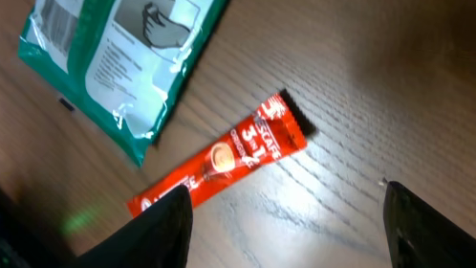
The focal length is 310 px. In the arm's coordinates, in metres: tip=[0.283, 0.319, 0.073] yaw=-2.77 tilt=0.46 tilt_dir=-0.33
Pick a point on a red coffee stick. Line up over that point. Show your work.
Red coffee stick: pixel (268, 136)
Spot straight below the gripper: (336, 142)
Offset right in the picture ≈ -0.037 m
Offset up in the picture ≈ 0.002 m
Picture right, in the arm's axes = (cos(yaw), sin(yaw)) = (cos(-2.77), sin(-2.77)) = (-0.932, -0.363)
Picture up, in the arm's axes = (-sin(yaw), cos(yaw)) = (0.363, -0.932)
Move = offset right · picture right + offset up · picture up = -0.037 · (-0.932, -0.363) + 0.002 · (0.363, -0.932) = (0.035, 0.012) m
Target = tip + move = (0.283, 0.319) + (0.035, 0.012) = (0.318, 0.331) m
Distance to move = √(0.035² + 0.012²) = 0.037 m
Lined up before the move (within 0.02 m)? 0.037 ≥ 0.02, so no
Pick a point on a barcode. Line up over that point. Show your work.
Barcode: pixel (59, 24)
Spot straight below the gripper: (336, 142)
Offset right in the picture ≈ -0.189 m
Offset up in the picture ≈ 0.067 m
Picture right, in the arm's axes = (cos(yaw), sin(yaw)) = (cos(-2.77), sin(-2.77)) = (-0.932, -0.363)
Picture up, in the arm's axes = (-sin(yaw), cos(yaw)) = (0.363, -0.932)
Move = offset right · picture right + offset up · picture up = -0.189 · (-0.932, -0.363) + 0.067 · (0.363, -0.932) = (0.200, 0.006) m
Target = tip + move = (0.283, 0.319) + (0.200, 0.006) = (0.483, 0.325) m
Distance to move = √(0.200² + 0.006²) = 0.200 m
Lined up before the move (within 0.02 m)? 0.200 ≥ 0.02, so no
